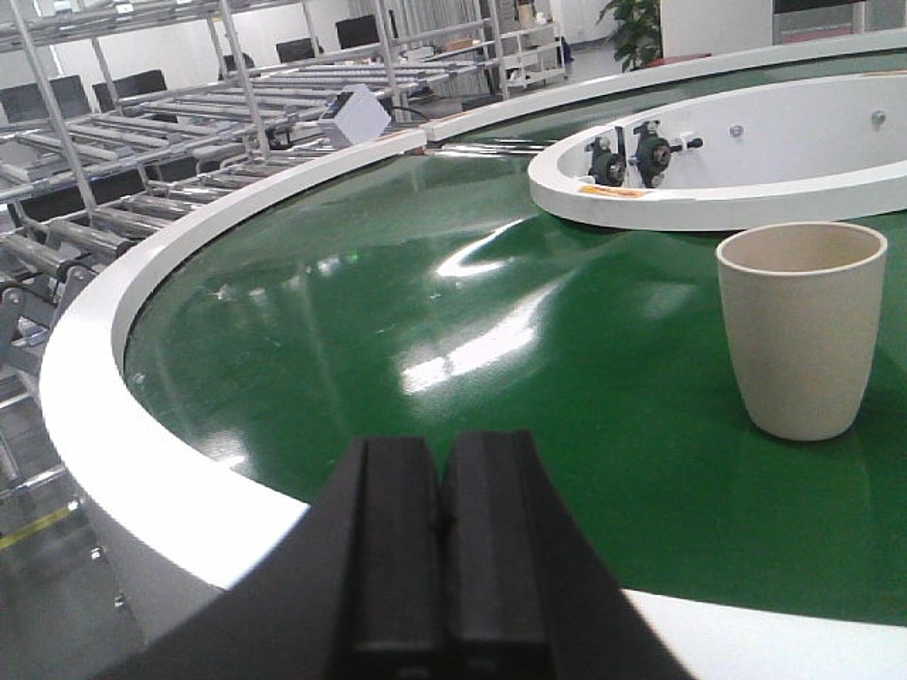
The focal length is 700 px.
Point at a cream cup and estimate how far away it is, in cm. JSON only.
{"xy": [801, 329], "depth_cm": 33.9}
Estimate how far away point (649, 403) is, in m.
0.437
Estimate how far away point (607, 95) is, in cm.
160.9
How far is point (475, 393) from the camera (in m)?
0.488
